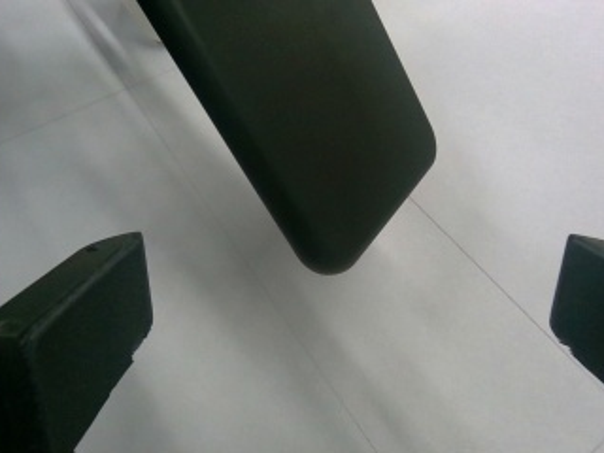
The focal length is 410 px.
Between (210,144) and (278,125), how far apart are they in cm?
13.9

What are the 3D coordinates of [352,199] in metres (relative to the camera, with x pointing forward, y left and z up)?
(0.127, -0.016, 0.008)

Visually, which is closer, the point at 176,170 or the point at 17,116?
the point at 176,170

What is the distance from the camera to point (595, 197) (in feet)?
0.71

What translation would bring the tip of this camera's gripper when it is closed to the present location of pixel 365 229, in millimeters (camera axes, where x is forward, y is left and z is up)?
(16, -9, 6)

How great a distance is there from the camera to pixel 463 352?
0.586 feet

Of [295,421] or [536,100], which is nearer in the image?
[295,421]

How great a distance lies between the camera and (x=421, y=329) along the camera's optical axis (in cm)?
18.4

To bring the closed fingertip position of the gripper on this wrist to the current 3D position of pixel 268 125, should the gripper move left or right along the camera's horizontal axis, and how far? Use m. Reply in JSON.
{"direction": "left", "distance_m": 0.020}

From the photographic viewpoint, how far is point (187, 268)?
204 mm

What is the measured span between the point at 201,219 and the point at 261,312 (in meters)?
0.06

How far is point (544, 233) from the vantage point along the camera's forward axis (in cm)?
20.7

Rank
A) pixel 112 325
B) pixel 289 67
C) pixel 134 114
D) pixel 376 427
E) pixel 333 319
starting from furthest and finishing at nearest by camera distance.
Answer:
pixel 134 114
pixel 333 319
pixel 376 427
pixel 289 67
pixel 112 325

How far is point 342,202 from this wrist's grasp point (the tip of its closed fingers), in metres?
0.02

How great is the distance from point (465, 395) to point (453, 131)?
0.15m

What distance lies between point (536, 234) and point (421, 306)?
0.07 m

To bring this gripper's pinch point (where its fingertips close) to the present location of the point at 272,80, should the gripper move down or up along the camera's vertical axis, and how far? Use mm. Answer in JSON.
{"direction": "up", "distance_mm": 48}

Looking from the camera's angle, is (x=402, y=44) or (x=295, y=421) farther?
(x=402, y=44)

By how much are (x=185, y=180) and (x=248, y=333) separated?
0.10 meters

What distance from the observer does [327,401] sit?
17.1cm

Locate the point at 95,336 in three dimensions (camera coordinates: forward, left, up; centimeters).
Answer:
(7.0, 3.5, -1.9)

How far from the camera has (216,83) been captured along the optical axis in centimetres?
10.6

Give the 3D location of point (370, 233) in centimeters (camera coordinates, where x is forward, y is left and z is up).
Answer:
(13.0, -2.2, -0.2)

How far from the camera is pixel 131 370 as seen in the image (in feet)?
0.59

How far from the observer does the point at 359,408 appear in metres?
0.17

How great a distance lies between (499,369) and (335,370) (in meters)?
0.07

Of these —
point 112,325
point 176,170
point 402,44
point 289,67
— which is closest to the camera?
point 112,325
